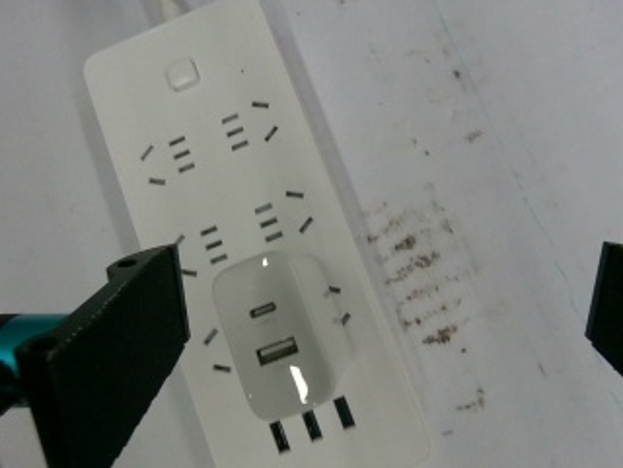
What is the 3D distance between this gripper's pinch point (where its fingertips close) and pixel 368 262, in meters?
0.088

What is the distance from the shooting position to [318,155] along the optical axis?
178 mm

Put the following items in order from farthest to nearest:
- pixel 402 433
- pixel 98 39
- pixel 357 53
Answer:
pixel 98 39 → pixel 357 53 → pixel 402 433

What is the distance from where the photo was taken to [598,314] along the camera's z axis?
0.293 ft

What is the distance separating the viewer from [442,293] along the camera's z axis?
0.193 m

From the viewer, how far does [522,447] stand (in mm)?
182

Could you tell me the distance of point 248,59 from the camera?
0.186m

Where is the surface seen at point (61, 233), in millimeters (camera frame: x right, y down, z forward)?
(-127, 0, 223)

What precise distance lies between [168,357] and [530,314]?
0.530ft

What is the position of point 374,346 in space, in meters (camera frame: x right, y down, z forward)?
(0.025, 0.045, 0.168)

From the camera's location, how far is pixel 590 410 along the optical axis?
0.180 meters

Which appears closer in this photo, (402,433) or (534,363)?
(402,433)

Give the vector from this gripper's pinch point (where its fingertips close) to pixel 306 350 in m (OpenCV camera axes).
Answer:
(-0.018, 0.040, 0.060)

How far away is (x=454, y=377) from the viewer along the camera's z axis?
0.189m

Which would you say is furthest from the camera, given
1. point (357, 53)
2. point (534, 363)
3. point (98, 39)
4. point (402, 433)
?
point (98, 39)

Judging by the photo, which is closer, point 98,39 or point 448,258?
point 448,258

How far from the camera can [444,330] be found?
0.192 m

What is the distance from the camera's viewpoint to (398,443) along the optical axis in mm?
163

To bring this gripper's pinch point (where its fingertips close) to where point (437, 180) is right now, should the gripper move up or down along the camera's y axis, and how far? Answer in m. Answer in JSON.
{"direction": "up", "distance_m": 0.032}

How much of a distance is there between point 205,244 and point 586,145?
0.180 m

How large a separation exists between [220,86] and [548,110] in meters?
0.152

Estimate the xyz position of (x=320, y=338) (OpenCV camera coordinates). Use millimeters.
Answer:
(4, 42, 171)

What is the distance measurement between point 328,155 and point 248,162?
0.144ft

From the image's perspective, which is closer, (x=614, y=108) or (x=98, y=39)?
(x=614, y=108)

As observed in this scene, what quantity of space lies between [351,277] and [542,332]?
0.094 meters

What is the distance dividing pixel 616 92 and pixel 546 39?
1.63 inches

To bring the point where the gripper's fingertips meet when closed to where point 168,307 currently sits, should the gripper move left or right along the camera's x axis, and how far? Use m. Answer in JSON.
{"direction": "left", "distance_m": 0.047}
